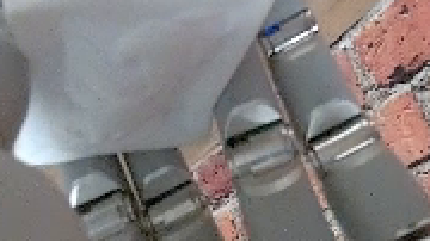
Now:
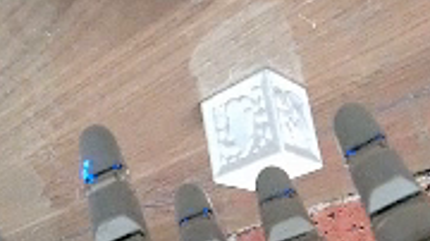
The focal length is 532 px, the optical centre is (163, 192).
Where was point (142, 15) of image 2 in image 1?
out of view
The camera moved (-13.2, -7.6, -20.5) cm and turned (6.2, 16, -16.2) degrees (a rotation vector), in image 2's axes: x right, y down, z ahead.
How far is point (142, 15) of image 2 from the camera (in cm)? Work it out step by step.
Match in image 1: out of view, so can't triangulate
Depth by eye ≈ 25.4 cm
